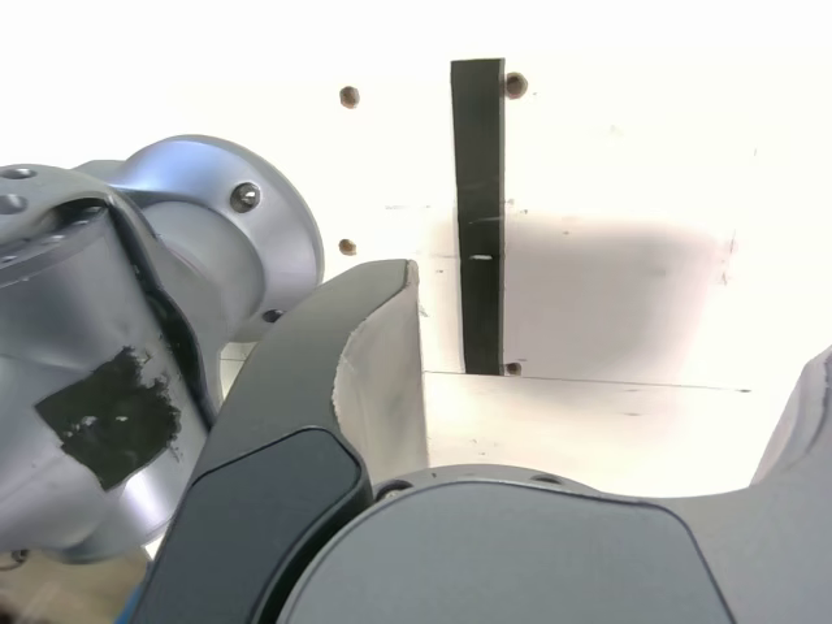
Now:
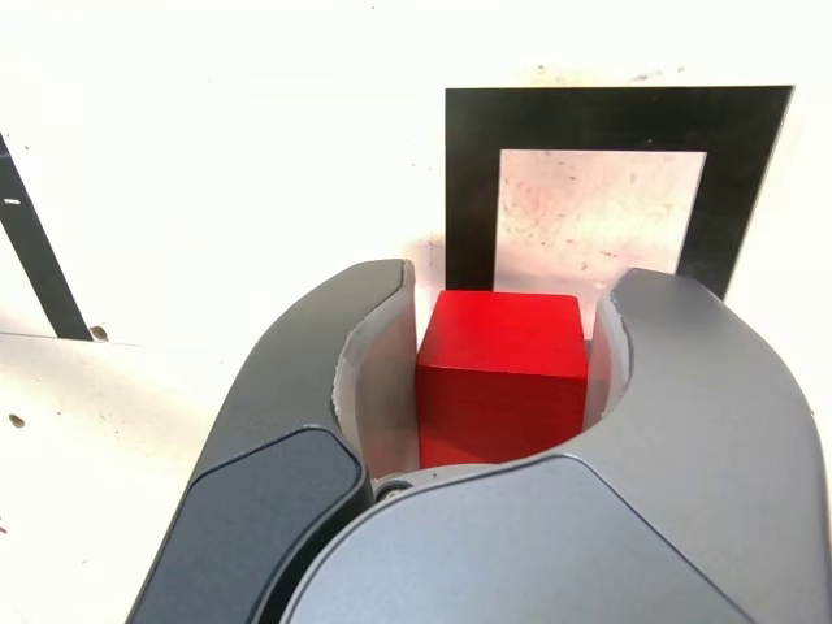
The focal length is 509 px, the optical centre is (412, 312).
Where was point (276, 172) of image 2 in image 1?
[784, 232]
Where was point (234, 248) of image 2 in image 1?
[703, 296]
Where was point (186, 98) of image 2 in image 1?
[722, 170]
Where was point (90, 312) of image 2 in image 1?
[514, 351]
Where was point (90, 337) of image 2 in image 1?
[499, 372]
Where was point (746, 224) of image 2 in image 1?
out of view
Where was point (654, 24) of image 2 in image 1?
out of view
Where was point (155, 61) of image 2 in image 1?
[705, 140]
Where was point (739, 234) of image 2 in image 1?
out of view
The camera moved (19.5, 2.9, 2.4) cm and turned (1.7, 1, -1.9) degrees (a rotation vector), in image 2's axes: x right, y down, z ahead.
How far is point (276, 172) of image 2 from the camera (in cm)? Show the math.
Same point in image 1: (784, 232)
Lens distortion: small
Corrected for the turn = (784, 232) rotated by (-1.7, -1, 1.9) degrees = (771, 260)
Parallax in x = 771 - 276 = 495 px
Pixels from centre = 771 - 412 = 359 px
Depth = (focal length * move right - pixels from centre * move ahead) / parallax = (509 * 19.5 - 359 * 2.4) / 495 = (9925.5 - 861.6) / 495 = 9063.9 / 495 = 18.3 cm
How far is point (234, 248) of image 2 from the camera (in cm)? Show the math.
Same point in image 1: (703, 296)
Lens distortion: small
Corrected for the turn = (703, 296) rotated by (-1.7, -1, 1.9) degrees = (691, 321)
Parallax in x = 691 - 234 = 457 px
Pixels from centre = 691 - 412 = 279 px
Depth = (focal length * move right - pixels from centre * move ahead) / parallax = (509 * 19.5 - 279 * 2.4) / 457 = (9925.5 - 669.6) / 457 = 9255.9 / 457 = 20.3 cm
